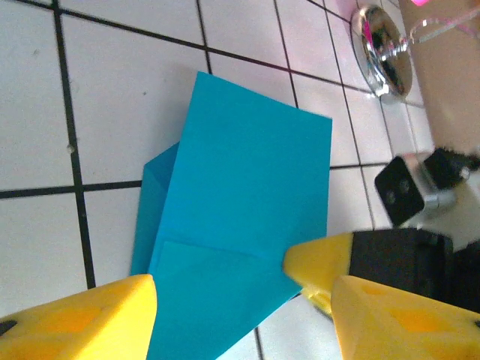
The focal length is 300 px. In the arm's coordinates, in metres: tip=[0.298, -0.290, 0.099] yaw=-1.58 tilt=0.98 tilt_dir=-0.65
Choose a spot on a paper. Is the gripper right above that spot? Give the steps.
Paper: at (240, 187)
Spot straight below the gripper: (130, 278)
Gap right in the image ≈ 0.043 m
Gap up in the image ≈ 0.049 m
Image right, in the arm's axes = (cos(yaw), sin(yaw)) = (cos(-1.58), sin(-1.58)) = (-0.009, -1.000)
Image up, in the arm's axes = (-sin(yaw), cos(yaw)) = (1.000, -0.009)
Move = gap right × image right + gap up × image up = 0.043 × (-0.009, -1.000) + 0.049 × (1.000, -0.009) = (0.049, -0.043) m
Goal = tip + move = (0.298, -0.290) + (0.049, -0.043) = (0.347, -0.333) m
Length of the move = √(0.049² + (-0.043)²) = 0.065 m
Lined up (within 0.02 m)? 0.065 ≥ 0.02, so no
